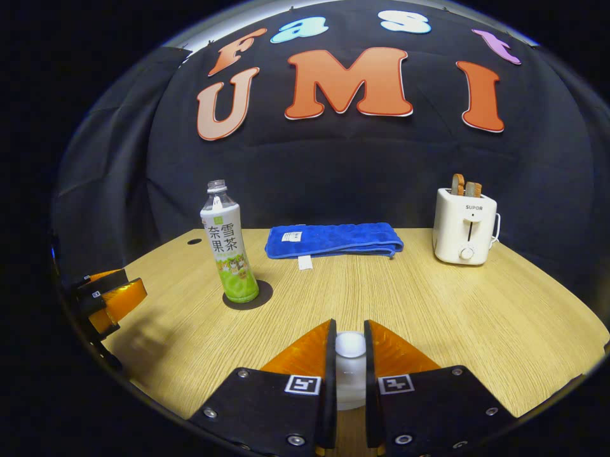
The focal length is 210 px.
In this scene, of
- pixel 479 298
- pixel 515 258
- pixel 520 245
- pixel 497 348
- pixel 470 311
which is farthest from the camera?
pixel 520 245

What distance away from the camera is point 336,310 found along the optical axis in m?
0.30

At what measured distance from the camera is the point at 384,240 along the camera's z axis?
496 mm

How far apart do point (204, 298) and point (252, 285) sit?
0.12m

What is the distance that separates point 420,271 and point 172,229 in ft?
3.30

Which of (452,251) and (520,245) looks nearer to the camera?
(452,251)

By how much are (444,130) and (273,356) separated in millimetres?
758

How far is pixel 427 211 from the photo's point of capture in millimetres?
583

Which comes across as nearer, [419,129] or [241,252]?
[241,252]

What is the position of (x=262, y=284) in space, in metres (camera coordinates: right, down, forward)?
(-0.090, 0.124, 0.391)

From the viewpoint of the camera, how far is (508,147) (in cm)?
38.7

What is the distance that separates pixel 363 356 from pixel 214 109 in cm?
86.1

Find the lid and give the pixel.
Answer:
(350, 343)

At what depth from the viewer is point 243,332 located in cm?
25.5

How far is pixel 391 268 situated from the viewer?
0.41 m

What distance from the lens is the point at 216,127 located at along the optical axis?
2.009 ft

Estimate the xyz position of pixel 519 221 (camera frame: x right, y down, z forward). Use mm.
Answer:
(790, -39, 443)

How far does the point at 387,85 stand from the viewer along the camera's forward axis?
0.45m
